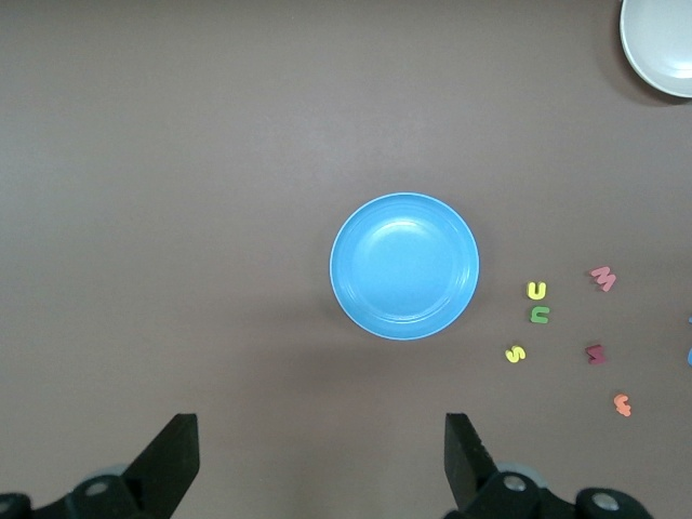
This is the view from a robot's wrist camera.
- measured fingertip distance to the blue plate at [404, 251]: 42 cm
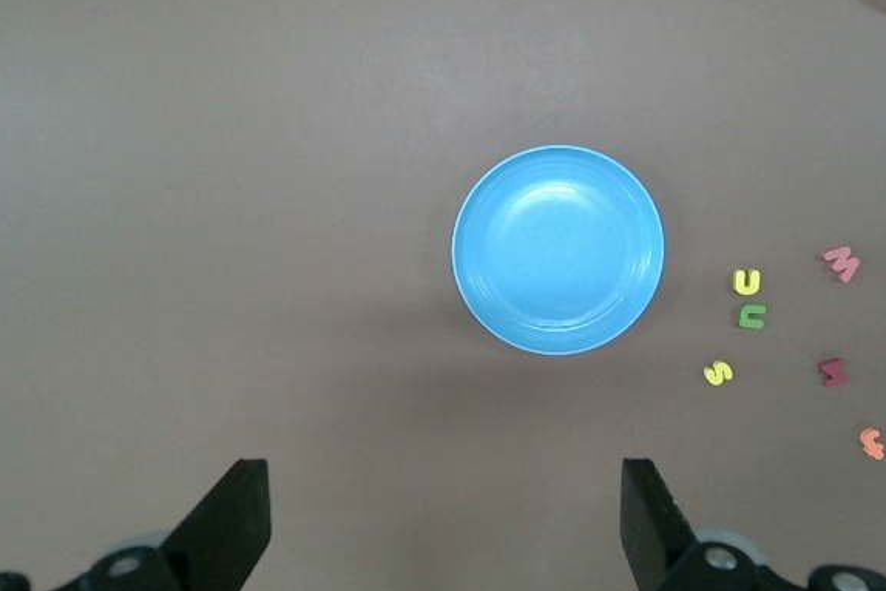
- measured fingertip distance to the blue plate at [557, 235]: 43 cm
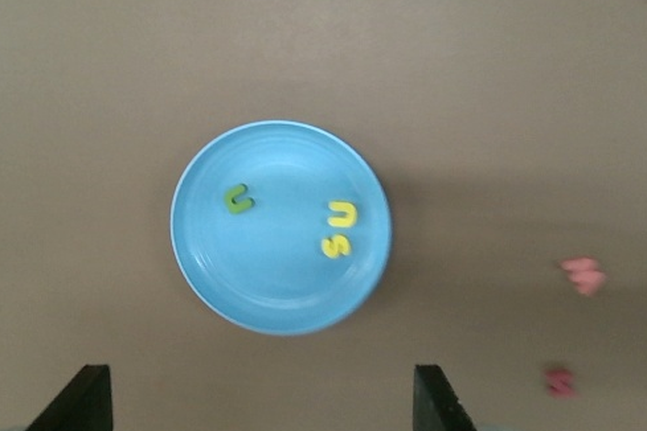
- measured fingertip distance to the blue plate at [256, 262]: 32 cm
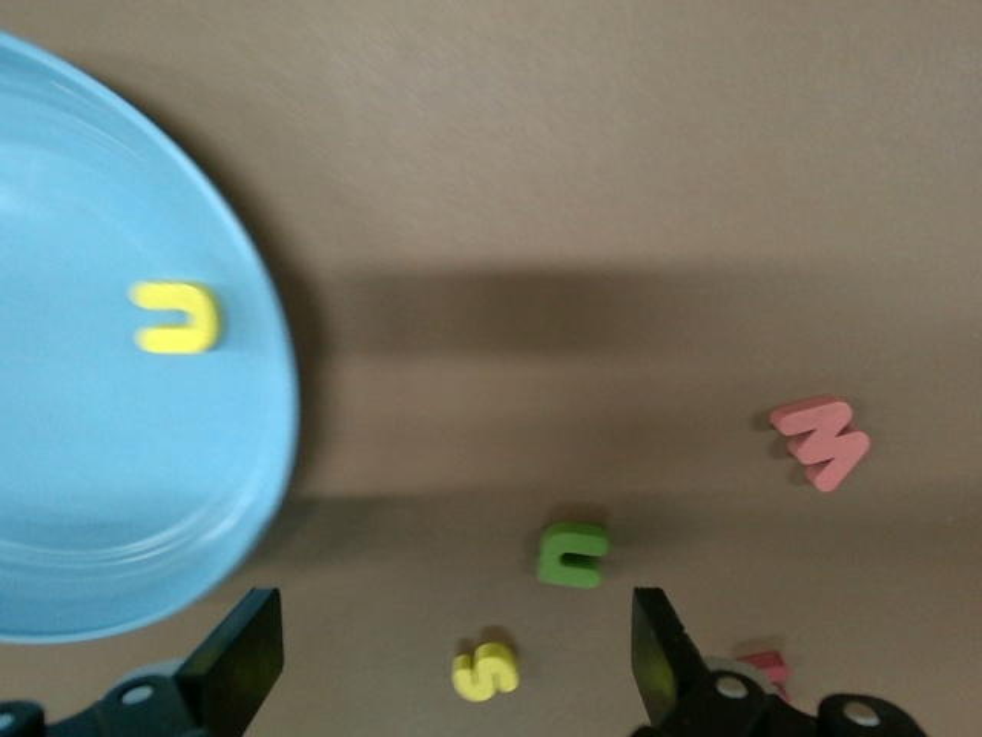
- measured fingertip distance to the blue plate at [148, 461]: 13 cm
